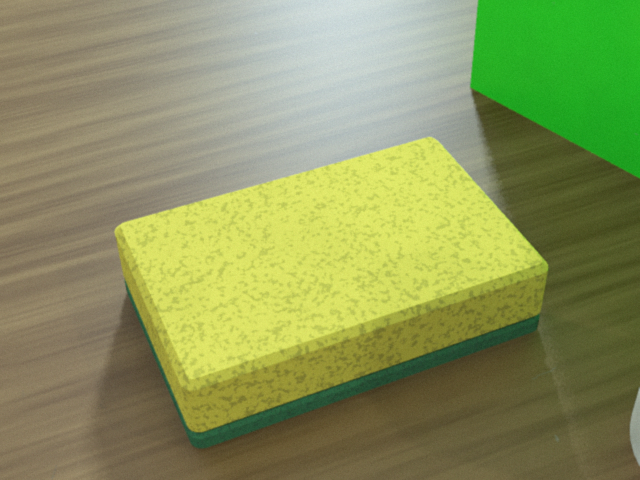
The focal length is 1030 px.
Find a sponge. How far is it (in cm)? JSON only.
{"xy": [325, 286], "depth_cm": 27.9}
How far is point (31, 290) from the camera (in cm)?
31.8
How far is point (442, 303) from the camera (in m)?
0.275
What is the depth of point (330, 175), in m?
0.315
